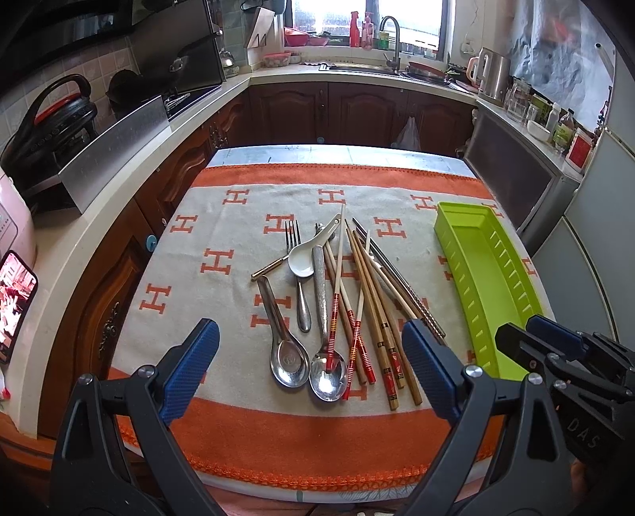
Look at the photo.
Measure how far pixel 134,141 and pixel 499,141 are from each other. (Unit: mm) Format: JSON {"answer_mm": 1244}
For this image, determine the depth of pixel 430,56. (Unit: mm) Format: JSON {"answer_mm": 1093}
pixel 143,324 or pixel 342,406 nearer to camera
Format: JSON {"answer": "pixel 342,406"}
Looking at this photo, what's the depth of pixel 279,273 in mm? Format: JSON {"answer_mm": 323}
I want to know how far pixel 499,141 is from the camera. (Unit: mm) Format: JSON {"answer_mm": 727}
